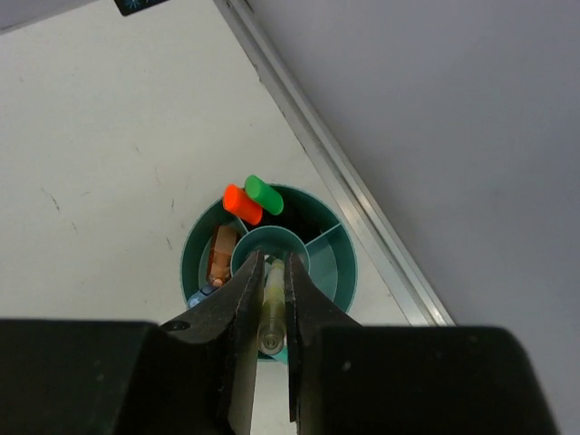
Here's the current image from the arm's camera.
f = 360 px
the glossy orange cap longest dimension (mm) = 37
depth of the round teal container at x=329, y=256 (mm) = 356
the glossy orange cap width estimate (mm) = 19
